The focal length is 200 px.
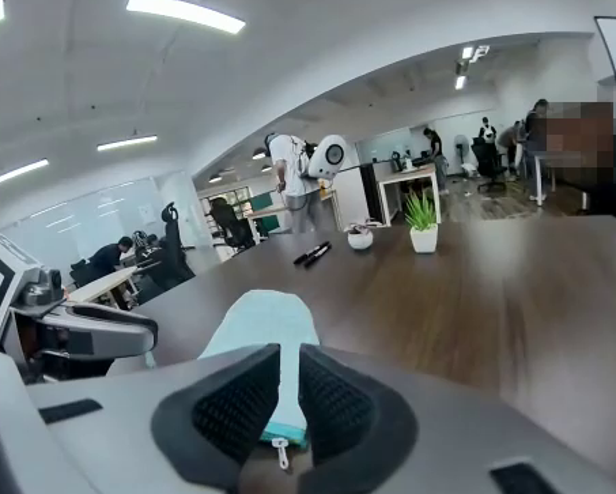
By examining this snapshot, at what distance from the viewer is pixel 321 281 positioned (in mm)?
419

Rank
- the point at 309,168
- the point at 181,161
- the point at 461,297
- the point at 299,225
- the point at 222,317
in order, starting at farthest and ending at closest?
1. the point at 181,161
2. the point at 299,225
3. the point at 309,168
4. the point at 222,317
5. the point at 461,297

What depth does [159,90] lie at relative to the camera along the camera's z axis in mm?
2778

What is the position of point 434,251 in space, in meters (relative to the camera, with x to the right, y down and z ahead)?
(0.262, 0.009, 0.394)

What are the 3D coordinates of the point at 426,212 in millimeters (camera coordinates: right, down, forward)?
(241, -68, 388)

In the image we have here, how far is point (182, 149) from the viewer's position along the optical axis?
4636mm

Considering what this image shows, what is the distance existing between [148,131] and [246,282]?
5.665 m

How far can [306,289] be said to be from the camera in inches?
15.78

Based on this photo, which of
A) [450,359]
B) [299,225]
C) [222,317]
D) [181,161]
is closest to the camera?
[450,359]

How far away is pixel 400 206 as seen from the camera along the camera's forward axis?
370.0 centimetres

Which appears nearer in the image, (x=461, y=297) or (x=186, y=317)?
(x=461, y=297)

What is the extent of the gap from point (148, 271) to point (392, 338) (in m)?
1.822

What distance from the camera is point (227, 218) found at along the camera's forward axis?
3.007 metres

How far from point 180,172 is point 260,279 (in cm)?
577.8

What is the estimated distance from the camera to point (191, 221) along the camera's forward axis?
201.16 inches

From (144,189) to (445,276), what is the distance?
5778 millimetres

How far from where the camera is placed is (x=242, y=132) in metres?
3.482

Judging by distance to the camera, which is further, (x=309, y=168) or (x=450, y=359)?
(x=309, y=168)

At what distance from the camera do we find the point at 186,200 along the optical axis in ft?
16.247

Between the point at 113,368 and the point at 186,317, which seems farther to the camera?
the point at 186,317

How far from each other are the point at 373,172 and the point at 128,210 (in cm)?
518.3

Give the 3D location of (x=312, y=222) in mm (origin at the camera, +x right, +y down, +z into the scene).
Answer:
(44, -250, 2089)

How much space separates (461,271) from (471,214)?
310.1 centimetres
